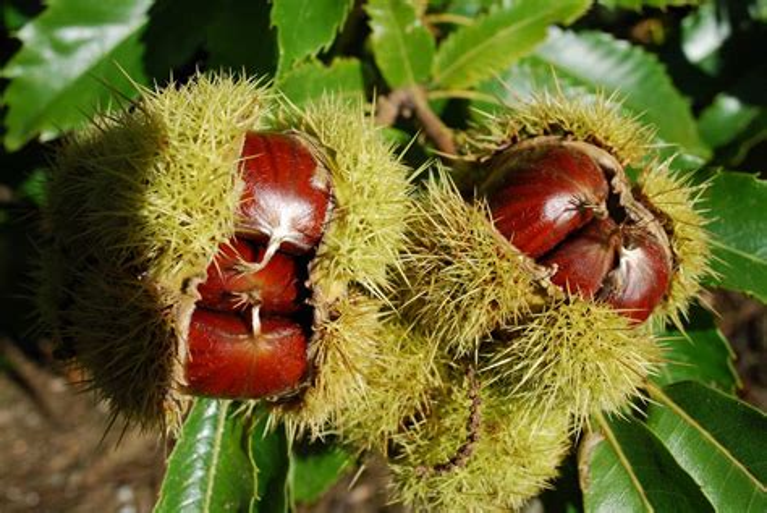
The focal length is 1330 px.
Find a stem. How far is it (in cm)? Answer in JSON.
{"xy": [470, 434], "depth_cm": 29.8}
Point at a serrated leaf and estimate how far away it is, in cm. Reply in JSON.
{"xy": [604, 78], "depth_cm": 37.1}
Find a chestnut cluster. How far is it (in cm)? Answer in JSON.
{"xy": [262, 275], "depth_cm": 28.1}
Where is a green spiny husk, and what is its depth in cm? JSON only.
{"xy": [185, 217], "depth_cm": 26.8}
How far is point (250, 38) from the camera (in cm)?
32.4
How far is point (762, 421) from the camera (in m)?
0.317
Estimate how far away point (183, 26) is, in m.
0.341
